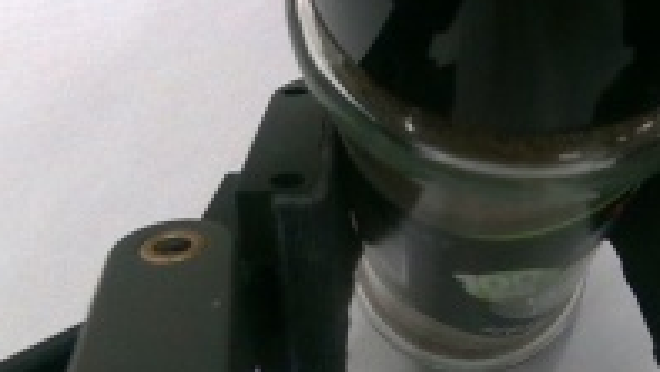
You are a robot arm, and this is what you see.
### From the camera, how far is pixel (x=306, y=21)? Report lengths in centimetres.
5.5

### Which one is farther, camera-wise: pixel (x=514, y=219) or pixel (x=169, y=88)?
pixel (x=169, y=88)

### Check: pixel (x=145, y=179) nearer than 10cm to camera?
no

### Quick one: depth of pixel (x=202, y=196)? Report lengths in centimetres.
14.8

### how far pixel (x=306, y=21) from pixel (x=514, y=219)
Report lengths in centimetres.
2.3

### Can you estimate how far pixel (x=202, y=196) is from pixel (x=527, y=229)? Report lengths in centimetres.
9.5

